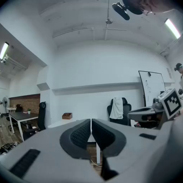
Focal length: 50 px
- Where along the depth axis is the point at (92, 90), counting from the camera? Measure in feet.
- about 4.3 feet
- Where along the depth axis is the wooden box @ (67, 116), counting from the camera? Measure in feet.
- about 3.6 feet
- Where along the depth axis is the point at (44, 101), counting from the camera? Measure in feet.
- about 3.5 feet
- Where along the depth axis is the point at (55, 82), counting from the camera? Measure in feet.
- about 4.0 feet
